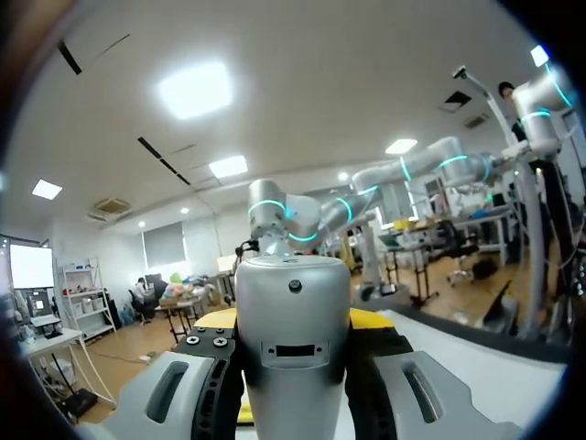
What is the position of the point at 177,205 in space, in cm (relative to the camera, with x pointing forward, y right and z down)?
(371.9, -268.4, -46.7)

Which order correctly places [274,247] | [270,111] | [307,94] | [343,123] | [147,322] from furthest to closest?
[147,322] > [343,123] > [270,111] > [307,94] > [274,247]

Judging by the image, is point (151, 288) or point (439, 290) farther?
point (151, 288)

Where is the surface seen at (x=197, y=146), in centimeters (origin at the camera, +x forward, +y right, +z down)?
(221.7, -135.8, -109.0)

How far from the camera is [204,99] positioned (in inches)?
55.64

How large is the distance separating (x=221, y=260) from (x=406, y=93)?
484.4 centimetres

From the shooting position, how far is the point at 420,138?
3.348m

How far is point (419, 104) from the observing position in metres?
2.133

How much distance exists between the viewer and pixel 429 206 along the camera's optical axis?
4.448 meters

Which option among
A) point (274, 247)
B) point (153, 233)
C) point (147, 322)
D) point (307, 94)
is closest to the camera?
point (274, 247)

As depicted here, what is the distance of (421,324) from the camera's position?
1.396 ft

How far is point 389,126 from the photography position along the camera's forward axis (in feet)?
9.070

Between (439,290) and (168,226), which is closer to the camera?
(439,290)

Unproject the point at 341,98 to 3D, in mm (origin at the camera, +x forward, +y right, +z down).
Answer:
(1993, 540, -1594)

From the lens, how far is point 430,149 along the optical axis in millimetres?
549

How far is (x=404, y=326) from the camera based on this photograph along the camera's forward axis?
0.454 metres

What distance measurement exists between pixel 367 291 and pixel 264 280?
2.476m

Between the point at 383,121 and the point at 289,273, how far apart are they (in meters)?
3.380

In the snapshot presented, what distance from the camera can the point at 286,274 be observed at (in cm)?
7.1

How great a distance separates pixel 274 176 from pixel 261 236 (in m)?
3.721

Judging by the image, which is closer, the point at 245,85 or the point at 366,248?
the point at 245,85

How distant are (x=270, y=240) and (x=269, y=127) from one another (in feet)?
7.791

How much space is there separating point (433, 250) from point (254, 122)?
4.161m
